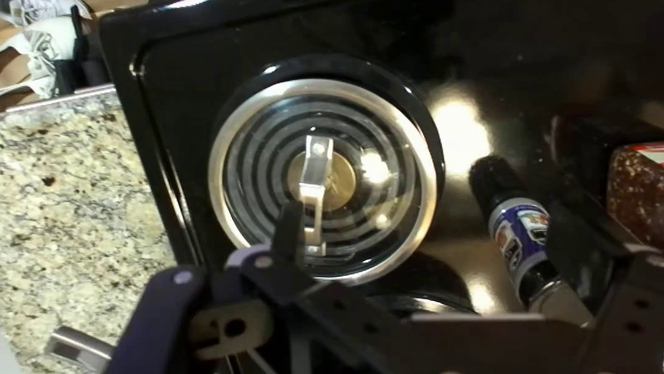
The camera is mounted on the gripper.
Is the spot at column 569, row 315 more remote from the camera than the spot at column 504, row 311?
No.
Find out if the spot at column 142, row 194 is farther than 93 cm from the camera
No.
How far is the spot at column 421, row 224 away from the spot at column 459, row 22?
15.2 cm.
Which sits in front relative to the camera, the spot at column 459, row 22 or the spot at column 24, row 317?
The spot at column 459, row 22.
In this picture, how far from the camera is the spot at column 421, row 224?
35.2 cm.
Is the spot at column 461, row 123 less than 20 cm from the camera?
No.
